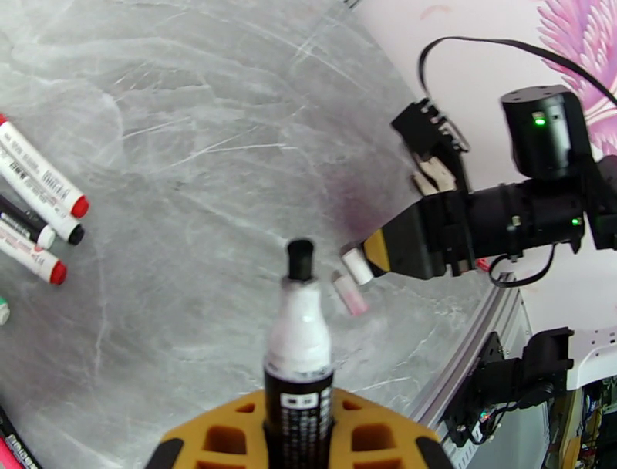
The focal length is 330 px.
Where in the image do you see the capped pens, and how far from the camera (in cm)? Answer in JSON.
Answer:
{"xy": [38, 173], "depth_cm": 15.2}

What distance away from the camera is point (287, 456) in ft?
0.199

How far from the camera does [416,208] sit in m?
0.236

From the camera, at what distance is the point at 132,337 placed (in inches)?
6.97

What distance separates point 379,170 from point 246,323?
0.831 ft

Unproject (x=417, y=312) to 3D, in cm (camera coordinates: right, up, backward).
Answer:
(12.9, -7.7, -33.8)

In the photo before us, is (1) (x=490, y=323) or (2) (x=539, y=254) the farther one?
(2) (x=539, y=254)

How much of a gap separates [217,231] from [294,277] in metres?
0.187

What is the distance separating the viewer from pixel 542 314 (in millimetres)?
550

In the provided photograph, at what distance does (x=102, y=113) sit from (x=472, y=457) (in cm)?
58.3

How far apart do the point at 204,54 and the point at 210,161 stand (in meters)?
0.139

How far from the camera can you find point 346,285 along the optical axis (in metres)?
0.281

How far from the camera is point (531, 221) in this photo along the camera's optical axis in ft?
0.651

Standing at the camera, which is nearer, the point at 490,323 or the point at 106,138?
the point at 106,138

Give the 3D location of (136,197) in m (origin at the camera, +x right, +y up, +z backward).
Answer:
(-0.118, 0.032, -0.206)

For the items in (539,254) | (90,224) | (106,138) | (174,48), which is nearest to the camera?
(90,224)

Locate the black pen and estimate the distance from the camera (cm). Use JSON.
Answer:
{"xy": [299, 347], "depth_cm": 5.8}

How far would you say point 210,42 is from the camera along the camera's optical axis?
29.5 centimetres

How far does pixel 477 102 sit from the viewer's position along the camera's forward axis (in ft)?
1.708
